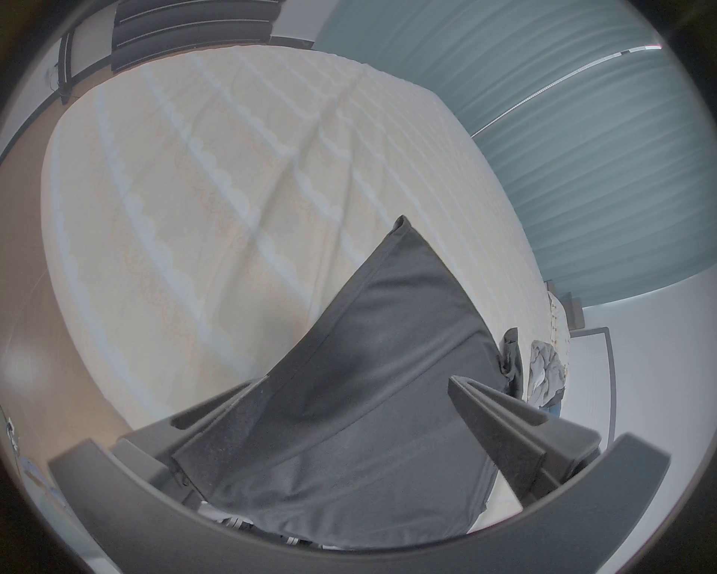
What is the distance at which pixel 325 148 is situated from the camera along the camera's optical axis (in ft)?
0.668

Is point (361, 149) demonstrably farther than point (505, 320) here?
No

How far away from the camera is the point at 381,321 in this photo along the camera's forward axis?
0.627ft

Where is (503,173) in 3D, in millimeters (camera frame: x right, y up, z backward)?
(1023, 787, -1033)

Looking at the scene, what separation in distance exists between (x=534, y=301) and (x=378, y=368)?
90.9 centimetres

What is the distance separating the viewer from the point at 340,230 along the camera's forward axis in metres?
0.190

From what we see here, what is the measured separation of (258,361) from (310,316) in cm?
5.4

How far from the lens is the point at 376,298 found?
0.636ft

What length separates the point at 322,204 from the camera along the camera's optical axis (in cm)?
18.5

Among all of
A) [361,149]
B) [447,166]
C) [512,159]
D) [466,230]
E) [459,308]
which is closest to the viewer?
[361,149]

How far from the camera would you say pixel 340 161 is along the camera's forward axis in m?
0.211

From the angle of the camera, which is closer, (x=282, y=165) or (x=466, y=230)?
(x=282, y=165)

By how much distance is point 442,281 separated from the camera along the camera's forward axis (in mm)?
263

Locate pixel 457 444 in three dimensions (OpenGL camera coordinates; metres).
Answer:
(0.150, -0.237, -0.220)

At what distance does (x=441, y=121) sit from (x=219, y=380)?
3.033 ft

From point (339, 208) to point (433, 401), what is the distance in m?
0.253

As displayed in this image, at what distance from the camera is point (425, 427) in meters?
0.195

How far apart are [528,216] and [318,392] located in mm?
1707

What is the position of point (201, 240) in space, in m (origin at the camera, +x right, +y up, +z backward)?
(-0.120, 0.035, -0.121)

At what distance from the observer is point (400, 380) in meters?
0.189

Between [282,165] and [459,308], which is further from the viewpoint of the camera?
[459,308]

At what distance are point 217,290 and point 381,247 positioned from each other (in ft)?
0.543

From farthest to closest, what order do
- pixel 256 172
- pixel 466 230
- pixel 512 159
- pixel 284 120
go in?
pixel 512 159 > pixel 466 230 > pixel 284 120 > pixel 256 172
